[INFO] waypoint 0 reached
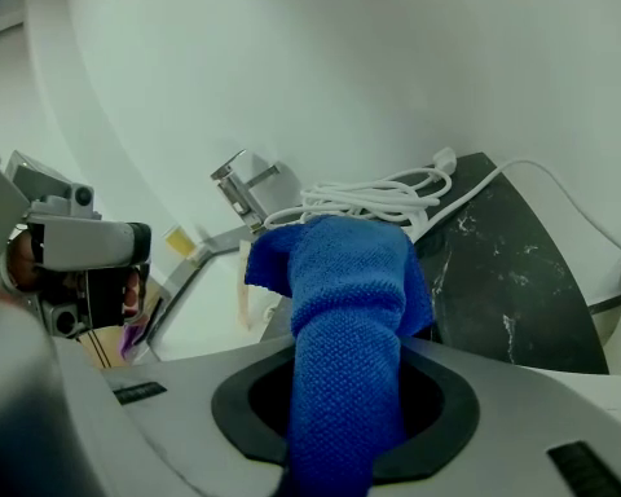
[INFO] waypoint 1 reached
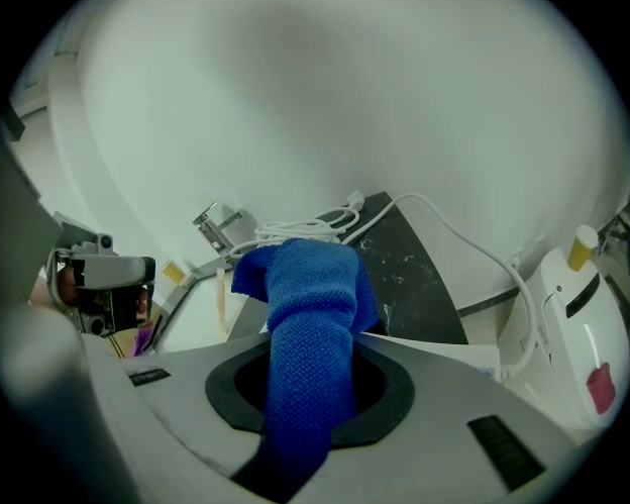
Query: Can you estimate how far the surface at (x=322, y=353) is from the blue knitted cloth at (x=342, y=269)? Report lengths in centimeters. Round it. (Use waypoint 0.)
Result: 3 centimetres
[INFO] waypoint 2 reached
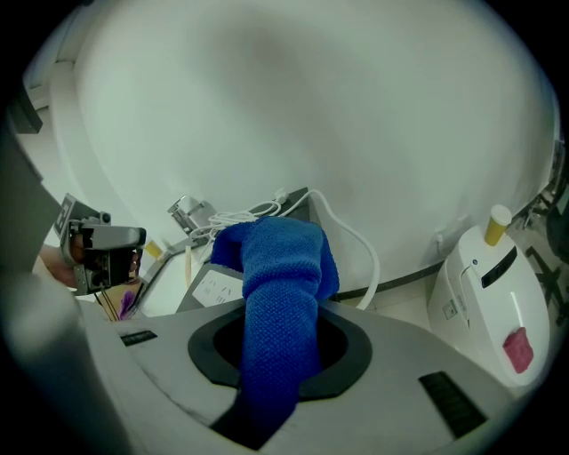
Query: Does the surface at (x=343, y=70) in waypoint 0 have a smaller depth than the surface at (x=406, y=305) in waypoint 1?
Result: no
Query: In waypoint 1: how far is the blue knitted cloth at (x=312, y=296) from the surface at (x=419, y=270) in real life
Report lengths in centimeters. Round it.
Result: 17 centimetres
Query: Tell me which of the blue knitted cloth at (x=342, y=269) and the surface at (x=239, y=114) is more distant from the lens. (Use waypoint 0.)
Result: the surface at (x=239, y=114)
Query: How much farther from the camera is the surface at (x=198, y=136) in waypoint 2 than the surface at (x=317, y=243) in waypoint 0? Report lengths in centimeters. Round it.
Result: 30 centimetres
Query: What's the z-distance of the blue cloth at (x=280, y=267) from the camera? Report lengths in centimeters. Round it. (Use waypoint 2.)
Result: 7 centimetres
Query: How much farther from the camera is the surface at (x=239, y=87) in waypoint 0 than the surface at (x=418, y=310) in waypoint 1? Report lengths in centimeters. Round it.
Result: 22 centimetres
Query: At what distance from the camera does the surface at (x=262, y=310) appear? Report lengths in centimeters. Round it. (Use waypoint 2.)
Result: 6 centimetres
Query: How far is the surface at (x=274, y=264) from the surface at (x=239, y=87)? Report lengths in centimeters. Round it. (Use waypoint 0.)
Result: 47 centimetres
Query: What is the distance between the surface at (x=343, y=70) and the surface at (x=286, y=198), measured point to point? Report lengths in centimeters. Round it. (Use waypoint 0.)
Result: 33 centimetres
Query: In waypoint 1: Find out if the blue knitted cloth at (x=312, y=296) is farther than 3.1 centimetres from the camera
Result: yes
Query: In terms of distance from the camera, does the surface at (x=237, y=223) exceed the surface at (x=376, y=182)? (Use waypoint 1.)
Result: yes
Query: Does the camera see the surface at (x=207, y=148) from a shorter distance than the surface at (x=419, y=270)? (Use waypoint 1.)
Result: no
